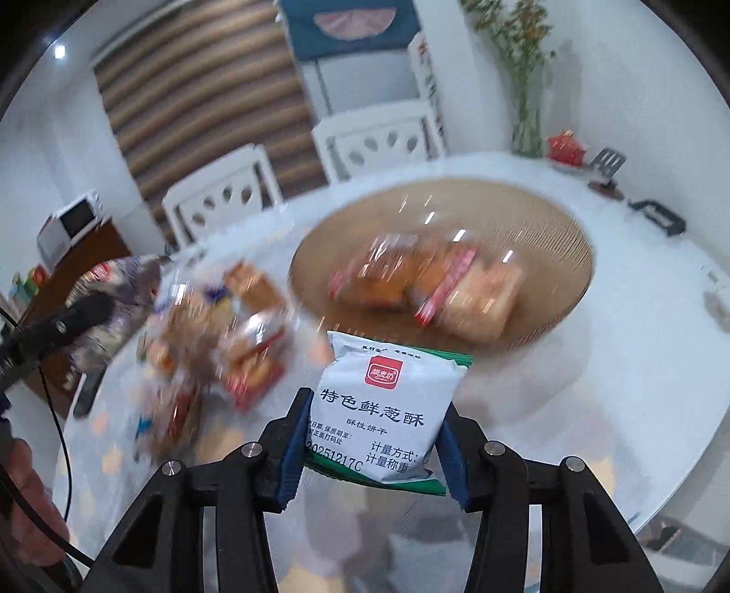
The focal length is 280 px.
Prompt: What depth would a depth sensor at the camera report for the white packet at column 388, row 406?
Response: Close to 9.9 cm.

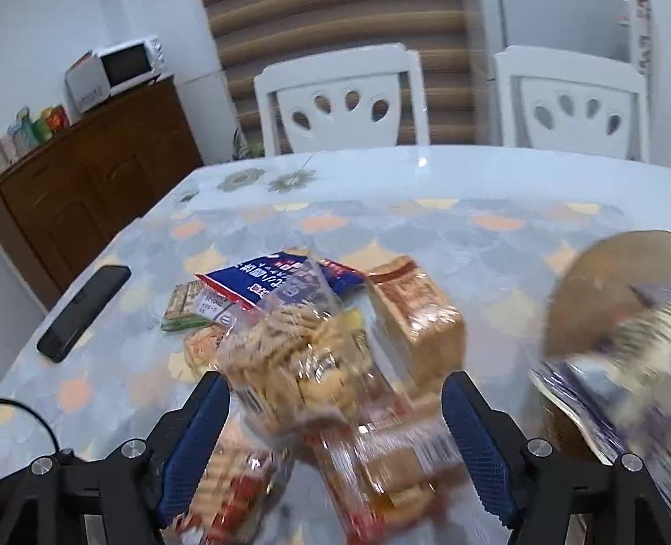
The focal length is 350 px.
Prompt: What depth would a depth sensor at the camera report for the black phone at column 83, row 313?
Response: Close to 33.2 cm.

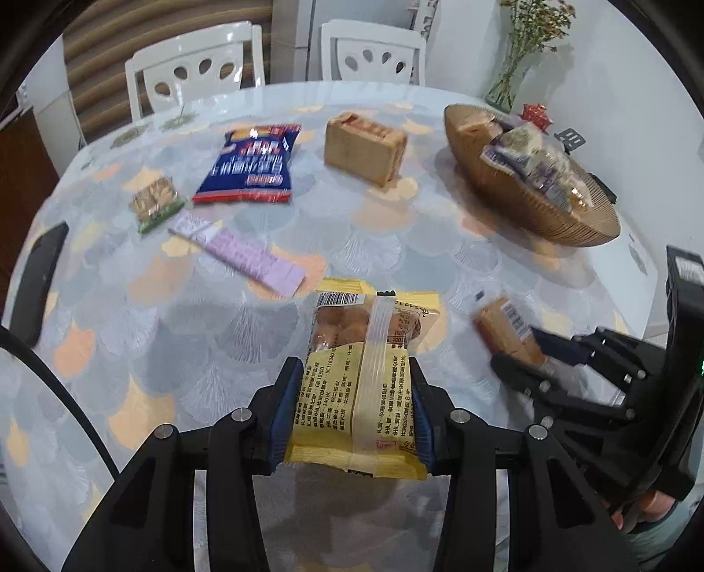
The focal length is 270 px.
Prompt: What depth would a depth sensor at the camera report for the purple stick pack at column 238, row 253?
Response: Close to 17.3 cm.

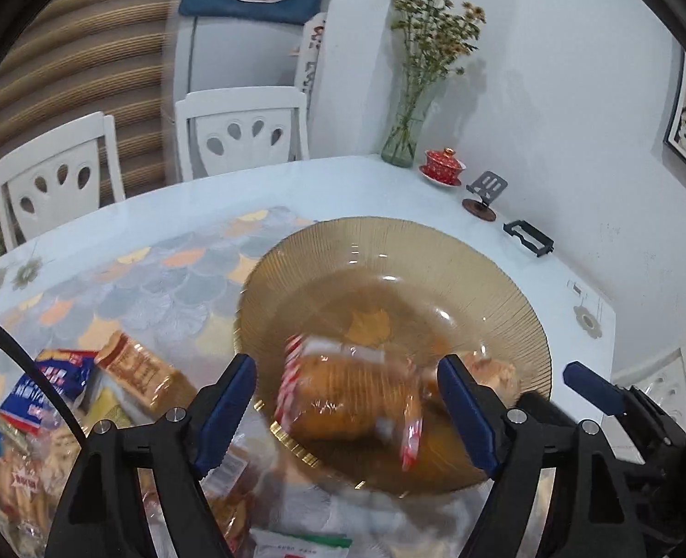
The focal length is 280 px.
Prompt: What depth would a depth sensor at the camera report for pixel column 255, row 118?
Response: Close to 56.3 cm.

